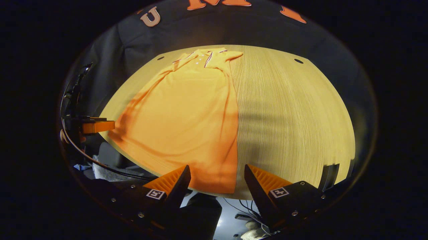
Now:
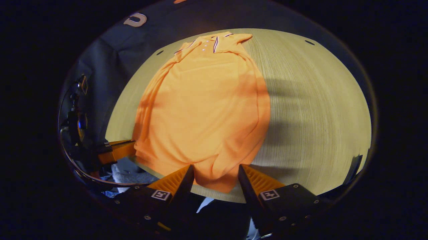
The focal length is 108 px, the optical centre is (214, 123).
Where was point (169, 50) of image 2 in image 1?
[168, 58]
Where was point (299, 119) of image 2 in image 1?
[259, 127]
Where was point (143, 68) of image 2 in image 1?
[143, 70]
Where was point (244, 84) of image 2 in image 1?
[219, 96]
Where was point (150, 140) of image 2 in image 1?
[138, 132]
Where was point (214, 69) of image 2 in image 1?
[199, 82]
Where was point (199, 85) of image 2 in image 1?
[185, 94]
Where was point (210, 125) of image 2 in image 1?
[186, 125]
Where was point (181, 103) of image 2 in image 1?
[168, 106]
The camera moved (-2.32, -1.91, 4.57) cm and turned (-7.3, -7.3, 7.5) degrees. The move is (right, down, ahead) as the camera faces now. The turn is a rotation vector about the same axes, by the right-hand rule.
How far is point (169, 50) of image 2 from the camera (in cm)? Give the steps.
Match in image 1: (168, 58)
Lens distortion: too large to triangulate
Estimated depth ≈ 39.3 cm
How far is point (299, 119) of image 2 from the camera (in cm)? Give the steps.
Match in image 1: (259, 127)
Lens distortion: too large to triangulate
Estimated depth ≈ 12.5 cm
